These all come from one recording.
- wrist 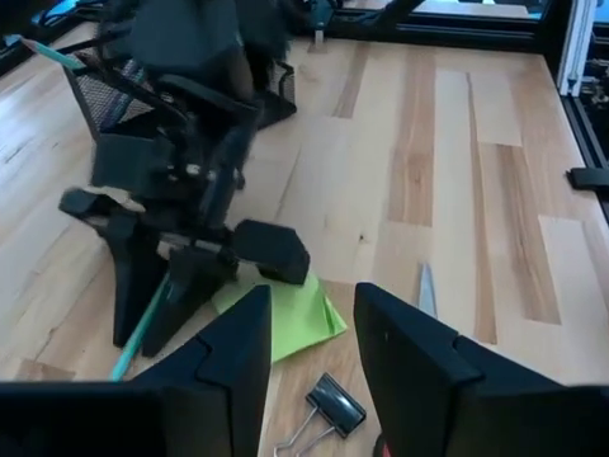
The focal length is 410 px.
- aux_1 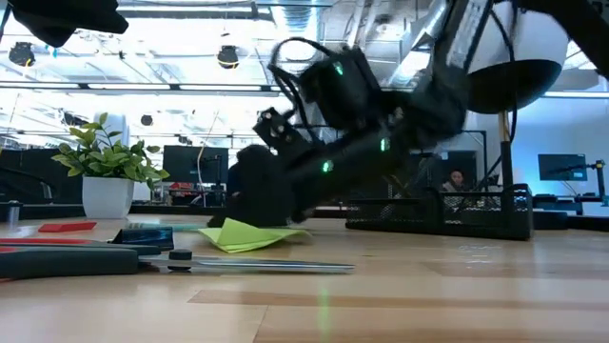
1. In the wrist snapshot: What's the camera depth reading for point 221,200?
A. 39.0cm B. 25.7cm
B
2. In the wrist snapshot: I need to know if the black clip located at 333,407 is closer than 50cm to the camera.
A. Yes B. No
A
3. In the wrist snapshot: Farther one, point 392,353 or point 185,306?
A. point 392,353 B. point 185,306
B
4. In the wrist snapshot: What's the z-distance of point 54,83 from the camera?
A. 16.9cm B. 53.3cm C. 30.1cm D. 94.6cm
B
